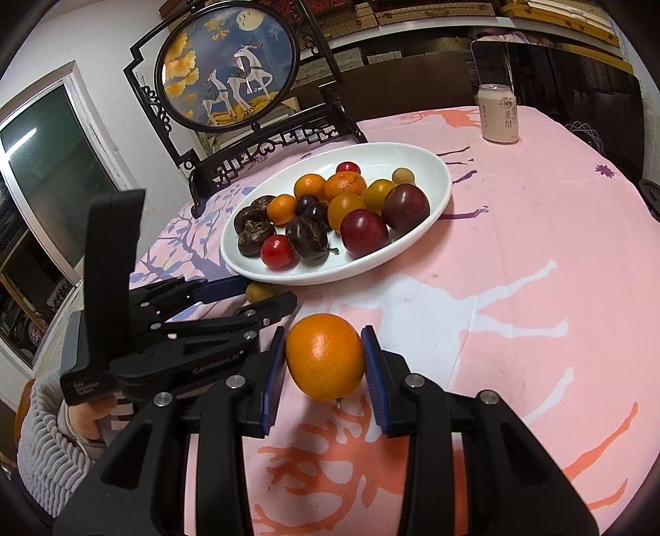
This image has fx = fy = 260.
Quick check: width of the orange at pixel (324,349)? about 0.032 m
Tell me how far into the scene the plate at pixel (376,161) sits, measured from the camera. about 0.314 m
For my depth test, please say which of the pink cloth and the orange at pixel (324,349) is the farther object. the pink cloth
